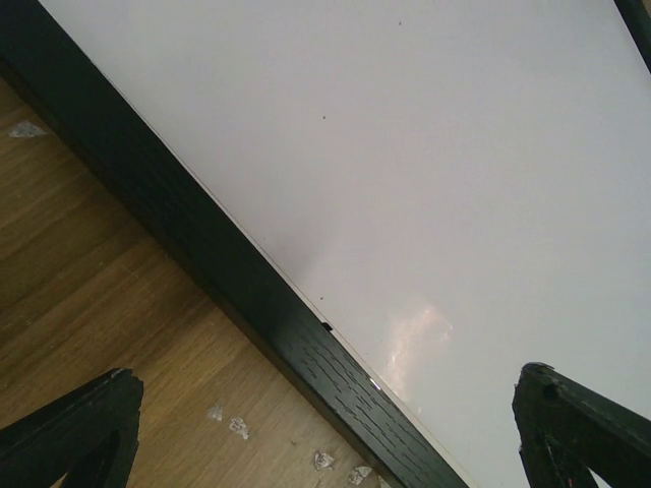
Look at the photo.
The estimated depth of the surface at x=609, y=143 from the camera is 28 cm.
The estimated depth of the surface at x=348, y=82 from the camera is 18 cm.
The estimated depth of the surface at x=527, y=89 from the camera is 25 cm.
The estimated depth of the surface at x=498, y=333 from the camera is 21 cm.
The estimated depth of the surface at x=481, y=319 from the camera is 21 cm.
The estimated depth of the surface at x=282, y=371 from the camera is 15 cm.
